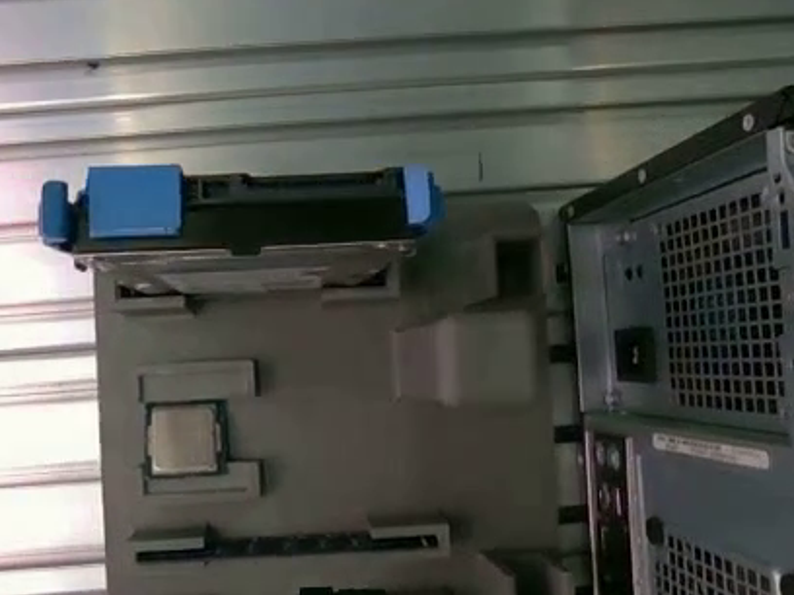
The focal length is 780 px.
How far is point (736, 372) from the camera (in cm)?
27.1
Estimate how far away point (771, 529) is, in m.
0.232
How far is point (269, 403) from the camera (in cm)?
36.8
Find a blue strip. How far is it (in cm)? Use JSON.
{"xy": [133, 201], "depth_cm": 21.9}
